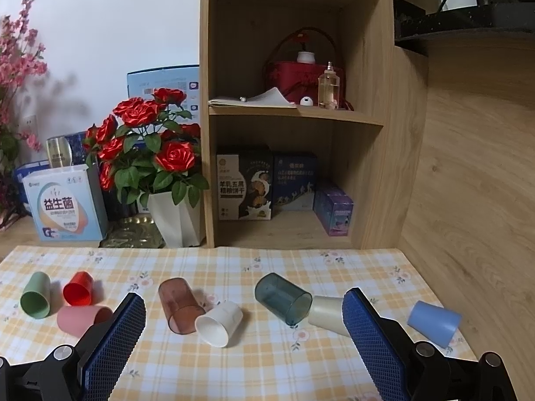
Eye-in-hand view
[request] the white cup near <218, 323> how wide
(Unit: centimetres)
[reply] Around 5.7 centimetres
